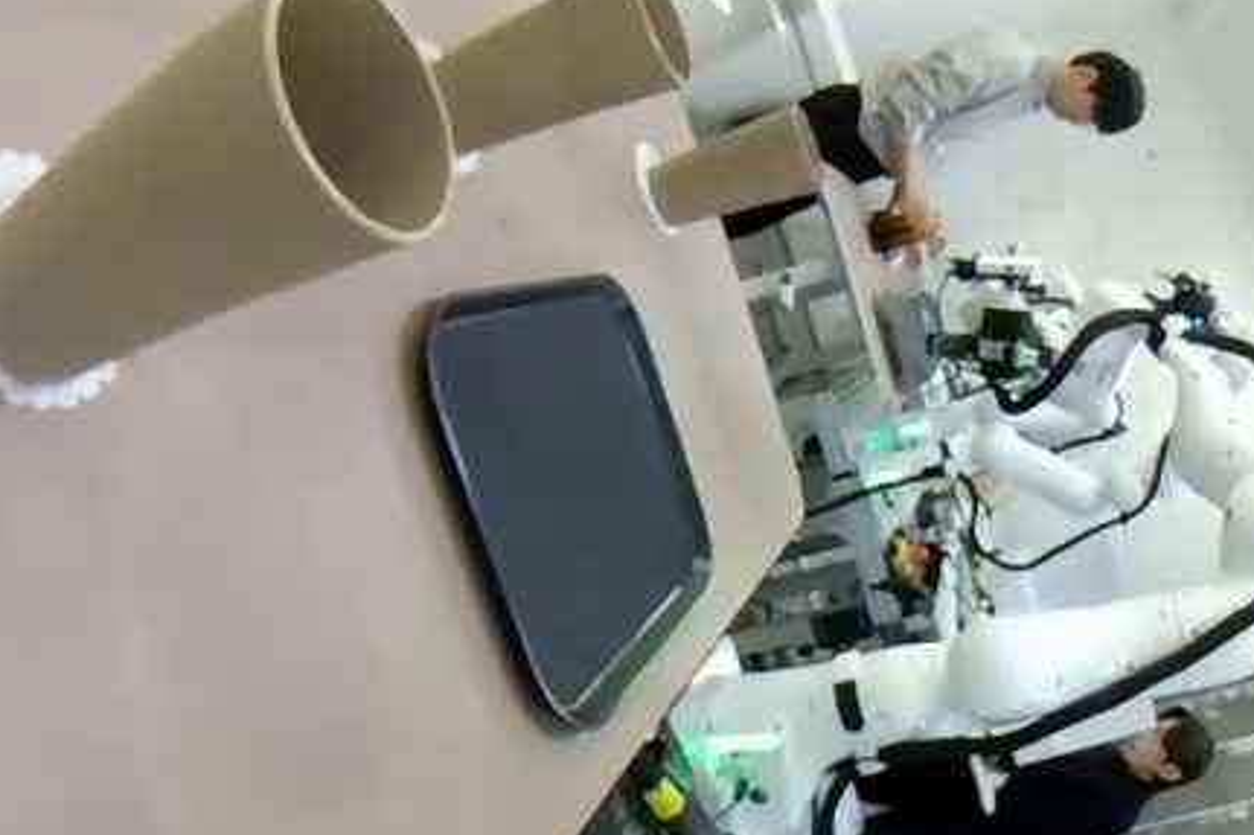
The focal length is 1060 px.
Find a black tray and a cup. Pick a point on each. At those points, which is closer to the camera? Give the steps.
Black tray: at (542, 391), depth ≈ 66.8 cm
Cup: at (277, 158), depth ≈ 22.3 cm
Comparison: 22.3 < 66.8
Closer to the camera: cup
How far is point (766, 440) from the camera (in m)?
1.170
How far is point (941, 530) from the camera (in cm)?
288.7
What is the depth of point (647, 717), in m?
0.710
